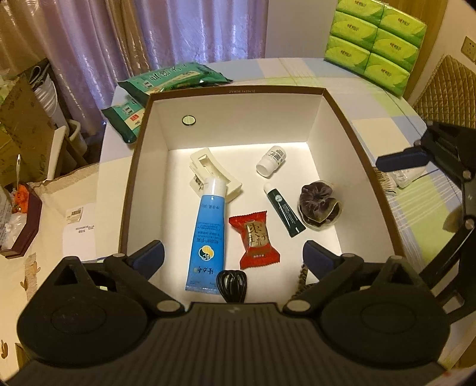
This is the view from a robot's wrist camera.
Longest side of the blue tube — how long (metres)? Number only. 0.138
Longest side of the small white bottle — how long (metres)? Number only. 0.052
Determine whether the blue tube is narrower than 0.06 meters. Yep
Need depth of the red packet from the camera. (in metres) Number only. 0.251
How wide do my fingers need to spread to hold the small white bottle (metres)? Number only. 0.027
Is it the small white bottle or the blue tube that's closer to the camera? blue tube
